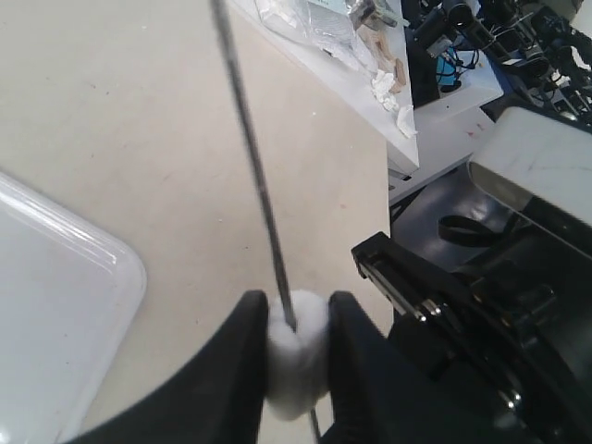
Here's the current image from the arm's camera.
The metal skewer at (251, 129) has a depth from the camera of 53 centimetres.
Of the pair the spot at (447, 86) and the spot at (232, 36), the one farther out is the spot at (447, 86).
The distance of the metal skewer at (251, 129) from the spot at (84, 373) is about 33 centimetres.
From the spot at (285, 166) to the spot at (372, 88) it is 40 centimetres.
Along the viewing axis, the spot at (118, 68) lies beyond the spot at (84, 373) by 17 centimetres.
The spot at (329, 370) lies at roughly 11 centimetres from the camera.
